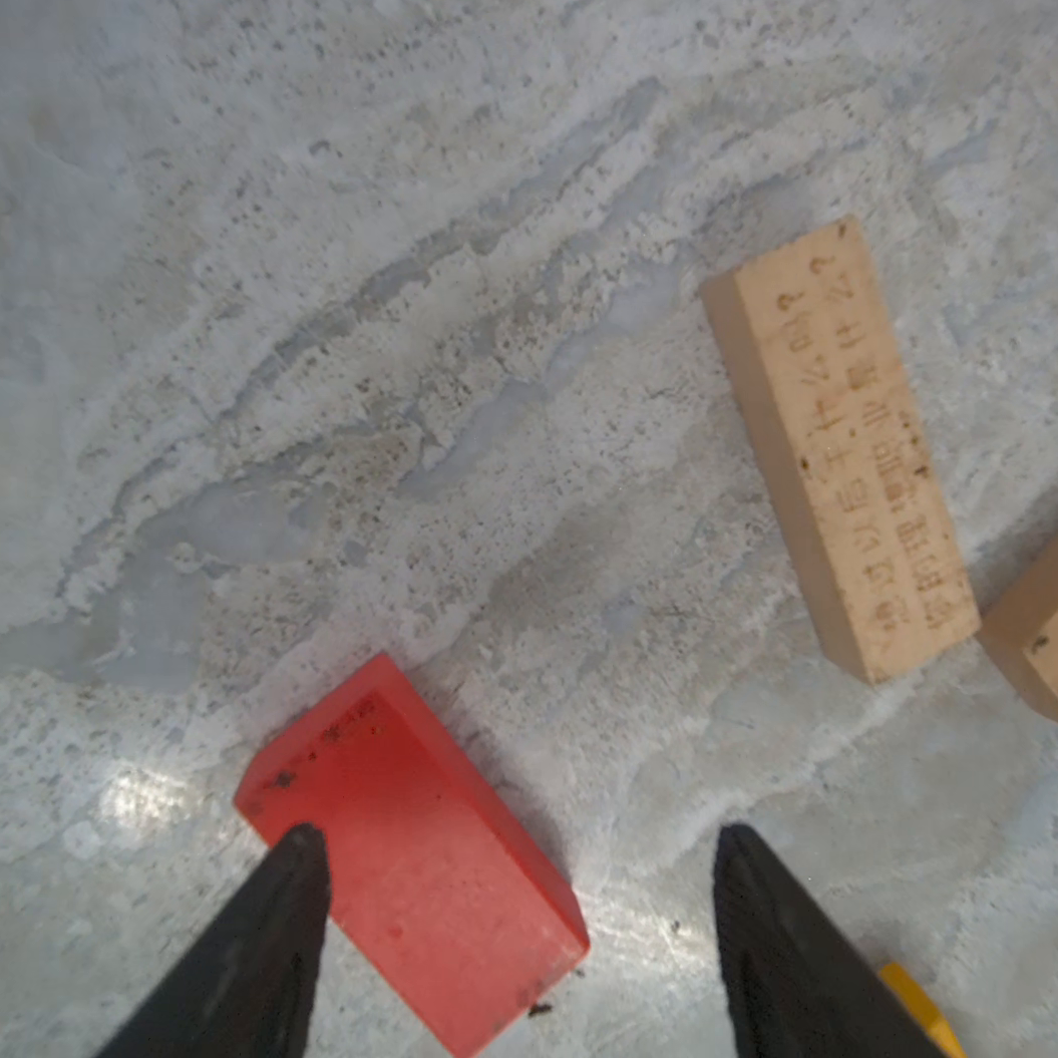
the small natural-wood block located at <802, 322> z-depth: 11 centimetres
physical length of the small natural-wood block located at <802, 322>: 7 centimetres
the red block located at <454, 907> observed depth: 11 centimetres
